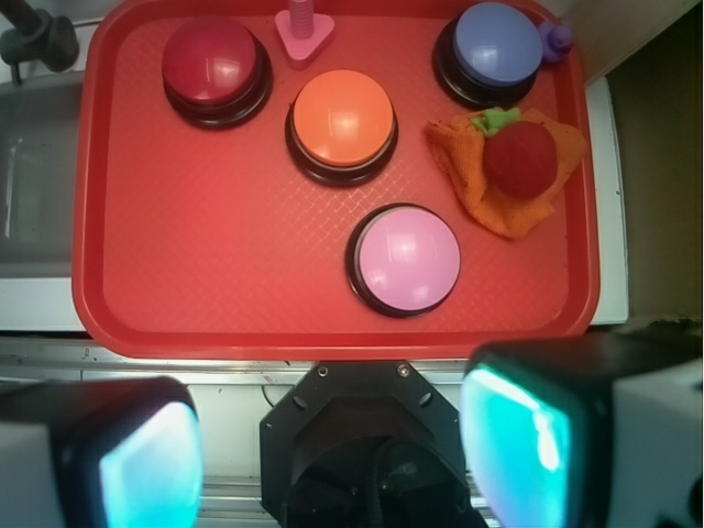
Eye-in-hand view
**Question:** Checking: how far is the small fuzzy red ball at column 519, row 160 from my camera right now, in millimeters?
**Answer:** roughly 233 millimeters

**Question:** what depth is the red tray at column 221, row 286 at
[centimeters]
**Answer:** roughly 28.7 centimeters

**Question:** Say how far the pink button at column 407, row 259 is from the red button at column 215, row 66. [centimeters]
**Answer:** roughly 19.7 centimeters

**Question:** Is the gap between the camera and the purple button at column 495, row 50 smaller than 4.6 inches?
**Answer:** nope

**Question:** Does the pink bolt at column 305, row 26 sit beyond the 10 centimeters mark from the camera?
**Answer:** yep

